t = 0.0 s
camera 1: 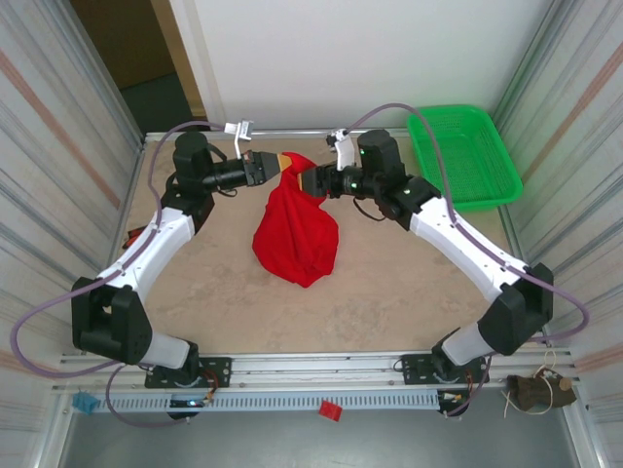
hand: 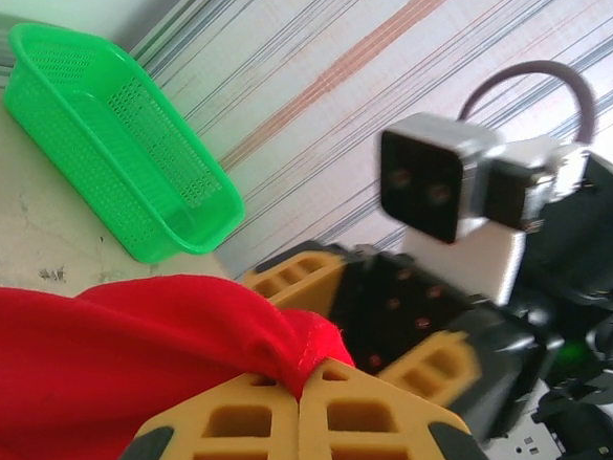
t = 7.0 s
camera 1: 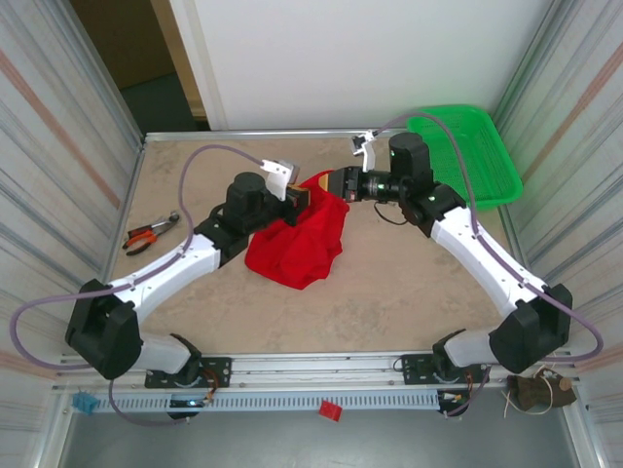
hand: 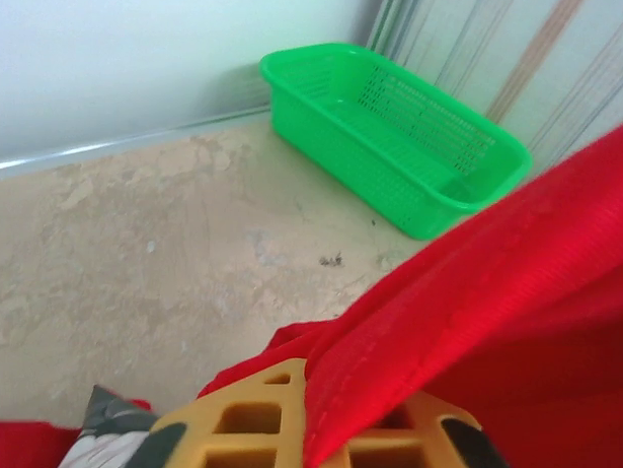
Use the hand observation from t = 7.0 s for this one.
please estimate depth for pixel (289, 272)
433 millimetres
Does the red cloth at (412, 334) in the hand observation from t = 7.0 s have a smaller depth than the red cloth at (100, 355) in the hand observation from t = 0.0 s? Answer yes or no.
yes
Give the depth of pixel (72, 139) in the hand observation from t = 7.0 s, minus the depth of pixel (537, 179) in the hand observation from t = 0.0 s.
403 millimetres
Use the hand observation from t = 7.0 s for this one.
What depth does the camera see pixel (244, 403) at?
71 millimetres
